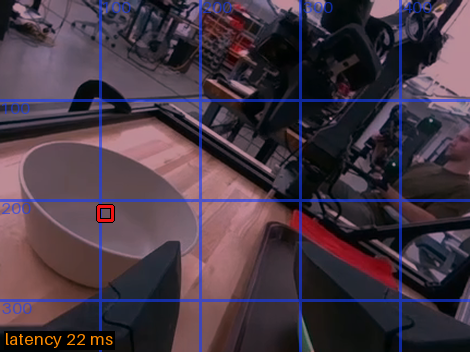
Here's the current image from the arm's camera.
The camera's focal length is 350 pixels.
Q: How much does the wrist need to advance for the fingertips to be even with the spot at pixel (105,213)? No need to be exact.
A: 27cm
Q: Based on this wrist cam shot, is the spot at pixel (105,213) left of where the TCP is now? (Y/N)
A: Y
